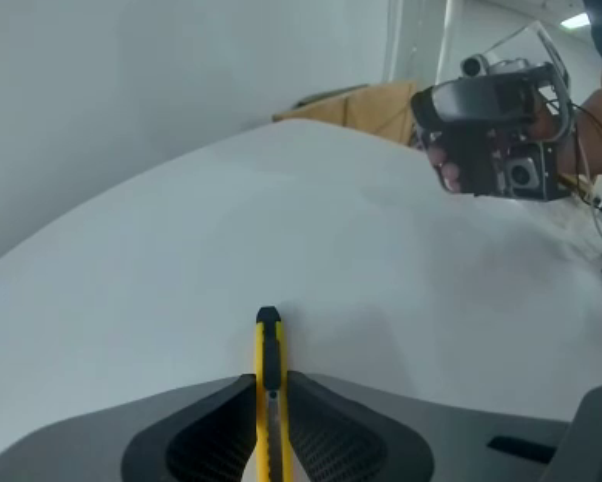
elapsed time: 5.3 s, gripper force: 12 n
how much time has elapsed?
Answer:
5.3 s
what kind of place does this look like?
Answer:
it looks like an indoor room with plain pale walls and a ceiling light.
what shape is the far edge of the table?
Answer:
it's curved, like part of a circle.
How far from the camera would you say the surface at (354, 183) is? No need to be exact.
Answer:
25 centimetres
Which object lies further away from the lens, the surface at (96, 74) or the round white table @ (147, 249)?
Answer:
The surface at (96, 74)
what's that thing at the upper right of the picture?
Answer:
it's a dark handheld device with cameras on it, held in someone's hand.
